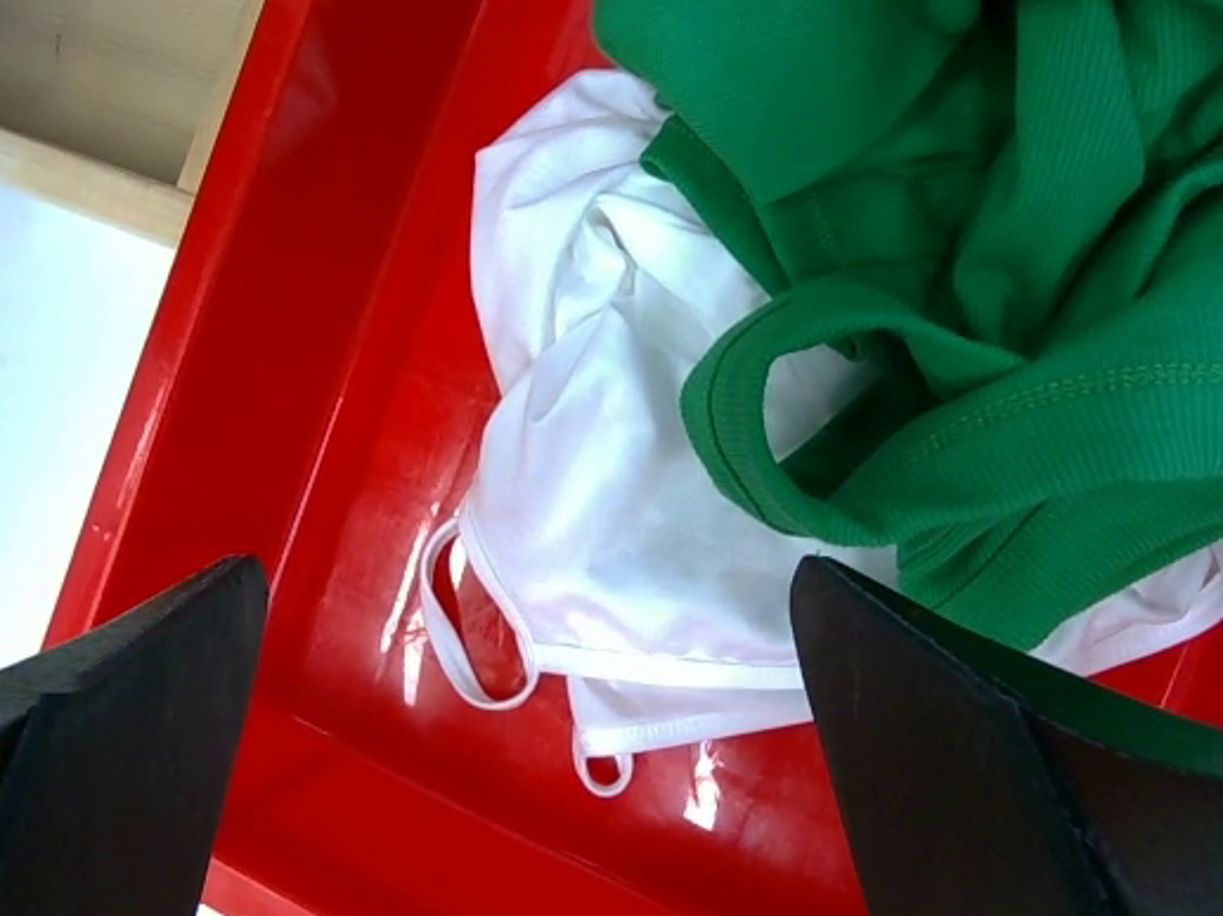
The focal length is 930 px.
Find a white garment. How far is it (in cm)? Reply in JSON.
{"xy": [639, 590], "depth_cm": 24.3}
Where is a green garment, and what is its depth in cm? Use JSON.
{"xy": [978, 128], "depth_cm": 21.7}
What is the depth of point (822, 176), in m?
0.22
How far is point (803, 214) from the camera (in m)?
0.23
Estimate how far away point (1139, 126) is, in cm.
17.5
